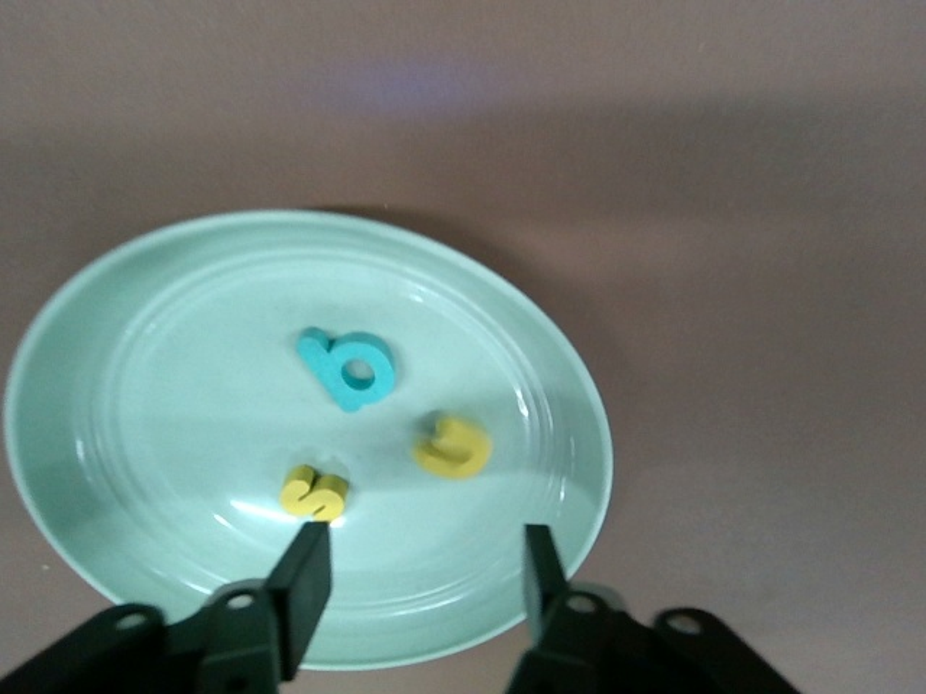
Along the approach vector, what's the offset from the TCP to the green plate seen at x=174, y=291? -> 1.5 cm
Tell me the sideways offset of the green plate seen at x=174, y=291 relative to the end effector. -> left 7.8 cm
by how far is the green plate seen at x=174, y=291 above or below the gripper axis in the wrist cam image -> up 7.6 cm
